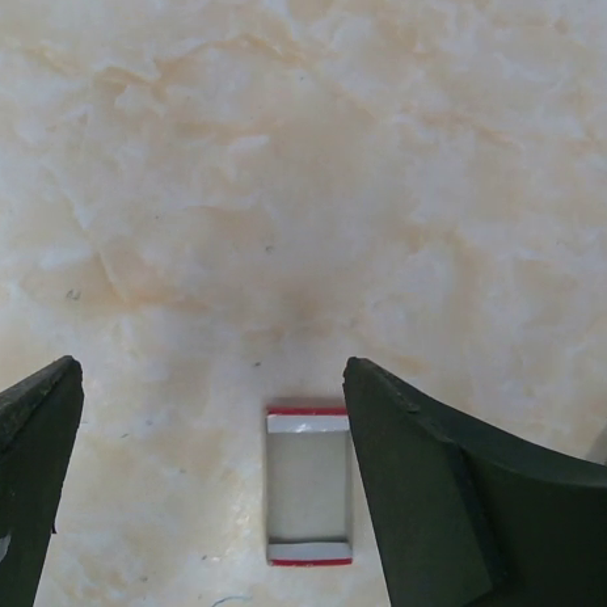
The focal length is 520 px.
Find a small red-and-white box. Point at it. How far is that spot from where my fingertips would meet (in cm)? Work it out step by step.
Where the fingertips would meet: at (216, 366), depth ≈ 14.9 cm
Small red-and-white box: at (310, 442), depth ≈ 23.0 cm
Forward = object depth − fingertip depth = 23.0 − 14.9 = 8.1 cm
Right of the fingertips ≈ 4.0 cm
Down from the fingertips ≈ 4.5 cm
Straight-line distance = √(forward² + right² + down²) = √(8.1² + 4.0² + 4.5²) = 10.1 cm
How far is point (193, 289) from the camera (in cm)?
22.9
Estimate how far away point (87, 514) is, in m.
0.230
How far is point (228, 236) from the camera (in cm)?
22.9
